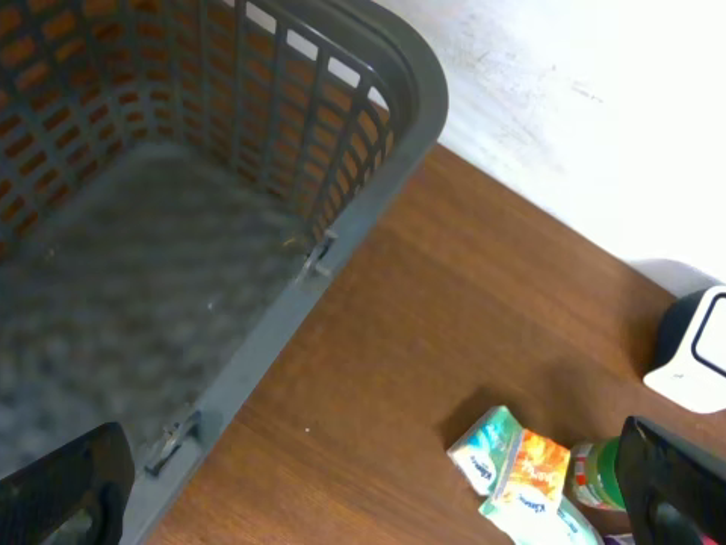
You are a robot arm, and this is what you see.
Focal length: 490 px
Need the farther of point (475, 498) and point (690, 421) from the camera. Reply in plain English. Point (690, 421).
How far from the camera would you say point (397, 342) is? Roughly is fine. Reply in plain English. It's roughly 21 inches from the lens.
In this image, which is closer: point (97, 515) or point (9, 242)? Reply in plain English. Pretty sure it's point (97, 515).
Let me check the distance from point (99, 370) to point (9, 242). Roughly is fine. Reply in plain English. I'd say 5 inches.
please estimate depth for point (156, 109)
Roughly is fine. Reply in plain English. Approximately 19 inches.
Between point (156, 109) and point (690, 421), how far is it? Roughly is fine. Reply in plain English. About 27 inches apart.
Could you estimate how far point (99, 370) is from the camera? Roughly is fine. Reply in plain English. Looks like 17 inches.
